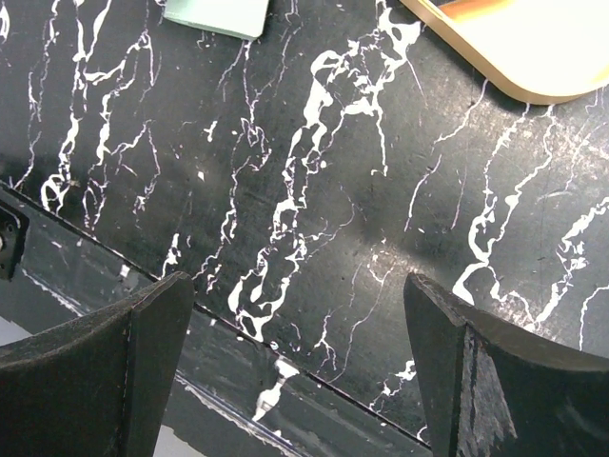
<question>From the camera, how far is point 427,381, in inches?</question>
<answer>Approx. 4.6 inches</answer>
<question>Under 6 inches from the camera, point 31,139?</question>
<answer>No</answer>
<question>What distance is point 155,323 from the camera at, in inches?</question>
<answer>Approx. 4.5 inches</answer>
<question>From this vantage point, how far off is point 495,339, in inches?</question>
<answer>Approx. 3.2 inches</answer>
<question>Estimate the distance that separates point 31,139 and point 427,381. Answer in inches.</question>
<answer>Approx. 15.7 inches</answer>
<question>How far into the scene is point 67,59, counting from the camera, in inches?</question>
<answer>Approx. 13.7 inches</answer>
